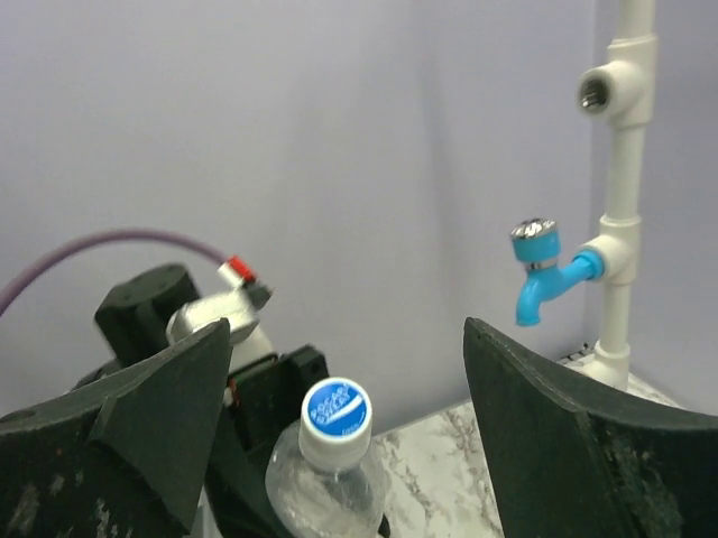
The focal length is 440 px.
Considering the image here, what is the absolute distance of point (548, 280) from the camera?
369 millimetres

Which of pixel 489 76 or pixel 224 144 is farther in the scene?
pixel 489 76

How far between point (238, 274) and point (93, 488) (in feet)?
0.67

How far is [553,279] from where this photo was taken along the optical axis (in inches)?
14.56

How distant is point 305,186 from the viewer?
631 mm

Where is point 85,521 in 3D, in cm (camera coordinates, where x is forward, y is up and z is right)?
(7.4, -4.2, -4.7)

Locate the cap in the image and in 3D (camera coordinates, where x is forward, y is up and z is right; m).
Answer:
(338, 410), at (0.181, -0.057, -0.010)

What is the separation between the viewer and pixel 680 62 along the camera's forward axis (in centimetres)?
60.2

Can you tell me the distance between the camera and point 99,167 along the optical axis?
0.54 meters

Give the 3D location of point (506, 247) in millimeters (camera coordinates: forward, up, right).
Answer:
(792, 45, 260)

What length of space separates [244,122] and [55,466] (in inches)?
22.25

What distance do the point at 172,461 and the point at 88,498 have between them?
1.24 inches

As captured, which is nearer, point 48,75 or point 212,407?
point 212,407

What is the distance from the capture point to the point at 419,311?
78.4cm

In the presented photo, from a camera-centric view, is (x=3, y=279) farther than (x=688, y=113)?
No

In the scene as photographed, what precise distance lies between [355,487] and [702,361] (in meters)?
0.76

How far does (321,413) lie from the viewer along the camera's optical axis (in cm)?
18.0

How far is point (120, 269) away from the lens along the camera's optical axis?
1.943 ft
